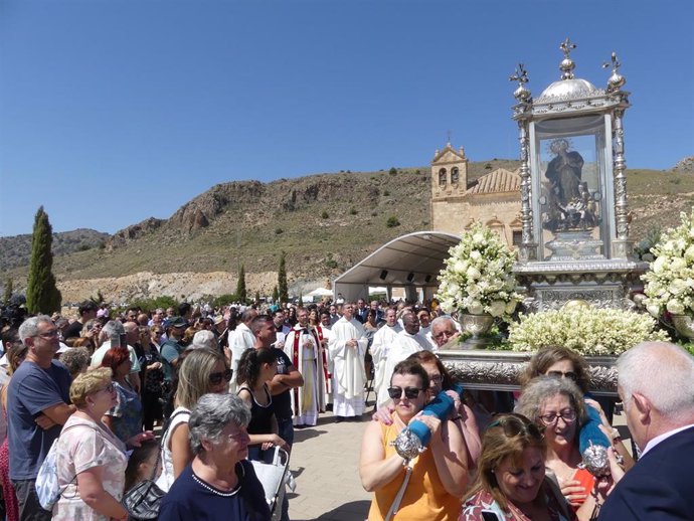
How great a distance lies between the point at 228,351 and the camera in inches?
356

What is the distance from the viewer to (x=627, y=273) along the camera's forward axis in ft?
19.1

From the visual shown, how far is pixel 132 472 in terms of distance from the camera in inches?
133

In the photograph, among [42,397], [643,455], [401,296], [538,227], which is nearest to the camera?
[643,455]

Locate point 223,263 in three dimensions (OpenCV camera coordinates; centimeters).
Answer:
(-1806, 37, 7906)

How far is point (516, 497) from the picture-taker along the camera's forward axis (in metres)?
2.21

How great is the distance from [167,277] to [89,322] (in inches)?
2761

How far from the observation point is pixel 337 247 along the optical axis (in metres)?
75.3

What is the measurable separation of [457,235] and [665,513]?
1599 centimetres

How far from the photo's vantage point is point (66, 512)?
305 centimetres

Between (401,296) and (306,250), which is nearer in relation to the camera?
(401,296)

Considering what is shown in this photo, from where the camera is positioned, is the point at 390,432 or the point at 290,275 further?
the point at 290,275

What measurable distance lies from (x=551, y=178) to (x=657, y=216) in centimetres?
5032

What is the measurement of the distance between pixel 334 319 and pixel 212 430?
1164cm

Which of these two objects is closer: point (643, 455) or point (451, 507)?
point (643, 455)

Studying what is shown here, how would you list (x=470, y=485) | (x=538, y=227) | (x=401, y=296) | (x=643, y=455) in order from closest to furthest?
1. (x=643, y=455)
2. (x=470, y=485)
3. (x=538, y=227)
4. (x=401, y=296)

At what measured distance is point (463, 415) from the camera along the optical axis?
3.04 metres

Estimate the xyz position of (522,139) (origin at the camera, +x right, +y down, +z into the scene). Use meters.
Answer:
(2.10, -1.45, 6.45)

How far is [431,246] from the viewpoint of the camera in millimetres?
20578

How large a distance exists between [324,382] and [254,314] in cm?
256

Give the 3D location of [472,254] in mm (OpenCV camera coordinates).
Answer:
(1231, -54, 5305)

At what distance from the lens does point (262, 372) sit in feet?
14.3

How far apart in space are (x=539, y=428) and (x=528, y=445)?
239 mm
